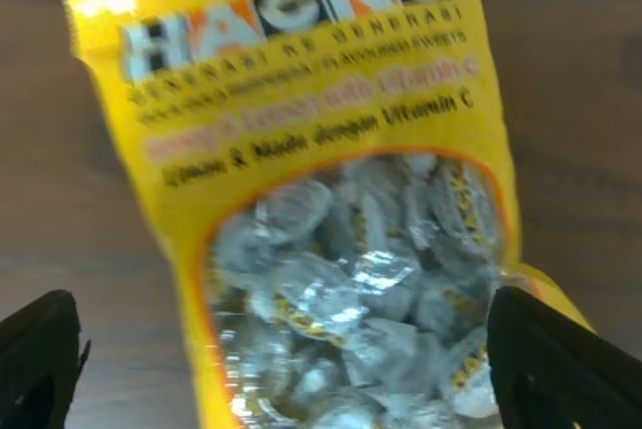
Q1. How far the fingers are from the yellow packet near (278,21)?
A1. 0.077 m

